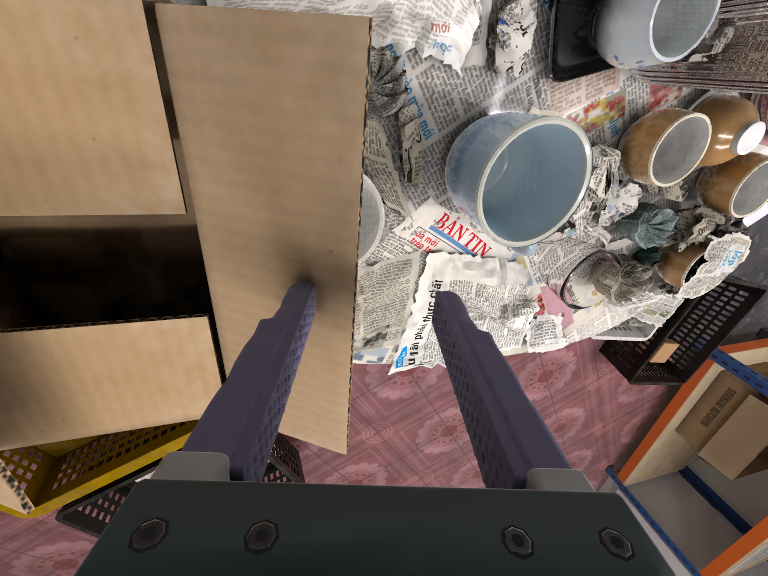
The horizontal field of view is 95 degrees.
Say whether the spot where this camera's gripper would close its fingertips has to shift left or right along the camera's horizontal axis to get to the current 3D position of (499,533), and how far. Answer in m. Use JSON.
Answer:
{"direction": "right", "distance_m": 0.022}

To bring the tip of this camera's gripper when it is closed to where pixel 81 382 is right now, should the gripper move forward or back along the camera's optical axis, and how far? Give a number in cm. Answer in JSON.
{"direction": "forward", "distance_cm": 3.1}

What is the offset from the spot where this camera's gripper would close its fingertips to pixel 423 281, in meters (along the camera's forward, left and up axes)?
(0.216, -0.047, 0.014)

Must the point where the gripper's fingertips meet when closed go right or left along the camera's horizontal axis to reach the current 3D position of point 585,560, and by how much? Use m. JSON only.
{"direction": "right", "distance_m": 0.033}

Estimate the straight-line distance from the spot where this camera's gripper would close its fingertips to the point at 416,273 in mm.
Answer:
216

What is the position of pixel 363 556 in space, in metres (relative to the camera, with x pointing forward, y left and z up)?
(0.048, 0.003, -0.037)

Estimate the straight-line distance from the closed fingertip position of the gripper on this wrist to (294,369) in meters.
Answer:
0.06

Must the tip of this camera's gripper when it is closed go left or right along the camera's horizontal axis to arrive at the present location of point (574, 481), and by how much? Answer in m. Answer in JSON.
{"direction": "right", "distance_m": 0.043}

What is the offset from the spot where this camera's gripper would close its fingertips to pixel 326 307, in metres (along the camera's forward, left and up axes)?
(0.000, 0.023, -0.002)

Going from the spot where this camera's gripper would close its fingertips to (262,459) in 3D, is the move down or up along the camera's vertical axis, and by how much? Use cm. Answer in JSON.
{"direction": "down", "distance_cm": 3.4}

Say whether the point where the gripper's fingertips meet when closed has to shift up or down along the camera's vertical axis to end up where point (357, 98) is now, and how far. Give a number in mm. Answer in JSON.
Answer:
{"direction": "up", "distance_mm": 72}

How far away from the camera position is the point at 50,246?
0.27 metres

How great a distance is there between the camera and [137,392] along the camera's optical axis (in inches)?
8.36

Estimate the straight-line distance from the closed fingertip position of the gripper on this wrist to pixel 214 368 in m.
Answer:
0.12

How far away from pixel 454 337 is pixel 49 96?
178 mm

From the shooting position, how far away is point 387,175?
1.026ft

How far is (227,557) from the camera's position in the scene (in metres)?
0.05

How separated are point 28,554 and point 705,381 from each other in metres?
2.39

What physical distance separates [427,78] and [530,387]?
123.3 cm

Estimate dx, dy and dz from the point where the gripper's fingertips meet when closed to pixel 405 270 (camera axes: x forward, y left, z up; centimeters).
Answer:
(20.0, -2.7, 2.5)
